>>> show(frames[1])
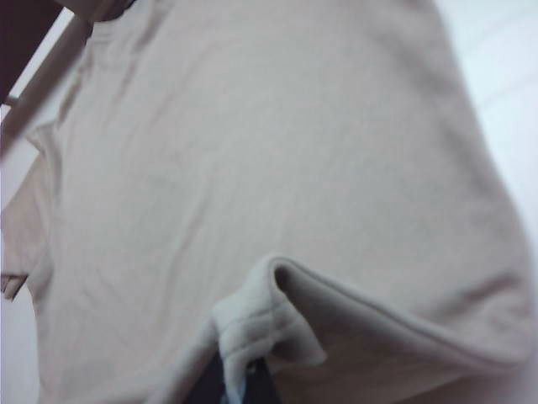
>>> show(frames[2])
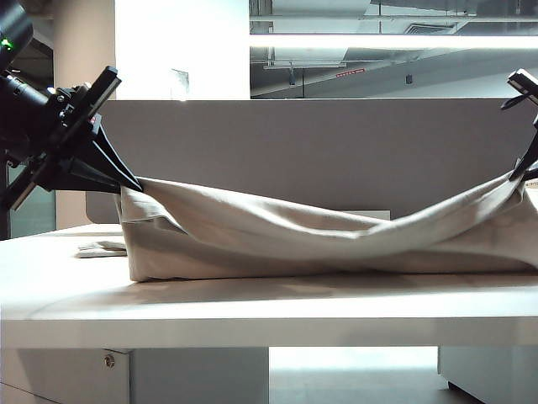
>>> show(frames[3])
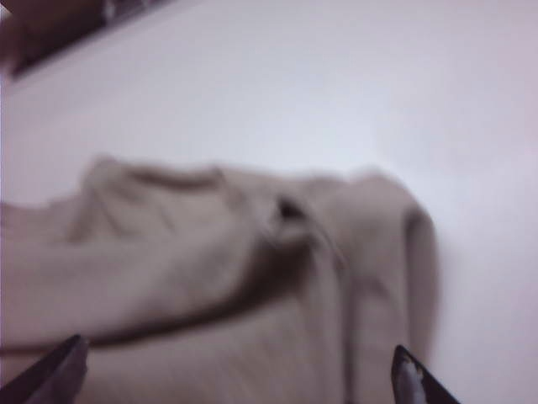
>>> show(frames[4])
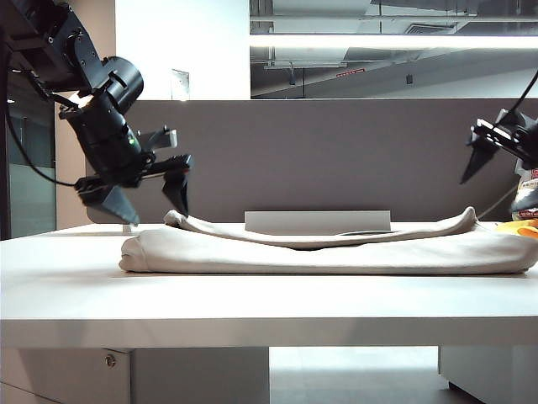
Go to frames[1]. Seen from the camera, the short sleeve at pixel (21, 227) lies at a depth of 63.0 cm.
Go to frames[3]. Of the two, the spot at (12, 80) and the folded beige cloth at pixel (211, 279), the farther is the spot at (12, 80).
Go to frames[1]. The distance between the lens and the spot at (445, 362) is 16.7 cm.
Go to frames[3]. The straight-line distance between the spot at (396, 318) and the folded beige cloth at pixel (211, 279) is 7.6 cm.
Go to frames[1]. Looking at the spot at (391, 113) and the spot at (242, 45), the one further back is the spot at (242, 45).
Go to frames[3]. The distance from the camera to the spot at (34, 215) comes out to 33.6 cm.
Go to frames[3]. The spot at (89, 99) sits 36.0 cm from the camera.
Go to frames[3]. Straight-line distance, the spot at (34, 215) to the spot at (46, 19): 26.8 cm.
